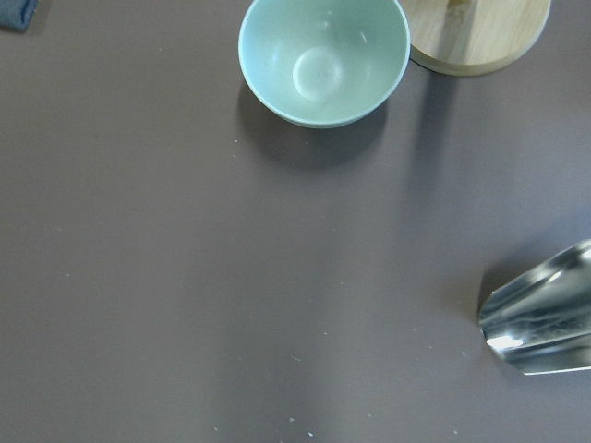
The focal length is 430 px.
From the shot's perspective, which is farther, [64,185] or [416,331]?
[64,185]

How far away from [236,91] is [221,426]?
294mm

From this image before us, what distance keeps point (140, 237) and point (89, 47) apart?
0.631 ft

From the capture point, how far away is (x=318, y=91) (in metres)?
0.381

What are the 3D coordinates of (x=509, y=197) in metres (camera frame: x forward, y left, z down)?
(0.363, -0.181, -0.019)

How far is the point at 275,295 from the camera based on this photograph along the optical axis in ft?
1.208

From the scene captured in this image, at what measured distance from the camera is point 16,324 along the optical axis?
0.380 metres

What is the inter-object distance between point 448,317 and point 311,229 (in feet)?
0.446

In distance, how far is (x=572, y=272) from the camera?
0.327 meters

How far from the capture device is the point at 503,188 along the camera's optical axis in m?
0.365

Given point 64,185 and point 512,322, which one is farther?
point 64,185

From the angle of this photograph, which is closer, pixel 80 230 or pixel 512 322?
pixel 512 322

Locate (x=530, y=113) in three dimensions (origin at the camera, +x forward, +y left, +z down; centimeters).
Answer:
(37.1, -20.3, -9.3)

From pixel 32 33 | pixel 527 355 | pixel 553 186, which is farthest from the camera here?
pixel 32 33

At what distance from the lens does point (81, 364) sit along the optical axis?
0.372 m

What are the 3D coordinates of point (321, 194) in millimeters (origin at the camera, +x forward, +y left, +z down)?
(376, -22, -23)

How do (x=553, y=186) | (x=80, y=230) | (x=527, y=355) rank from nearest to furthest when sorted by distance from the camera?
(x=527, y=355) < (x=553, y=186) < (x=80, y=230)

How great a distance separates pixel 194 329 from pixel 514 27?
38.5 cm

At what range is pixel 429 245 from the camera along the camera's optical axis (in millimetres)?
364

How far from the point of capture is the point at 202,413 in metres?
0.361

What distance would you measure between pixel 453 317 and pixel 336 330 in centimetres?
9.8

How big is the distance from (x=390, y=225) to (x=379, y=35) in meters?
0.160

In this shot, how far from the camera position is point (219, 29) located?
40.1 cm
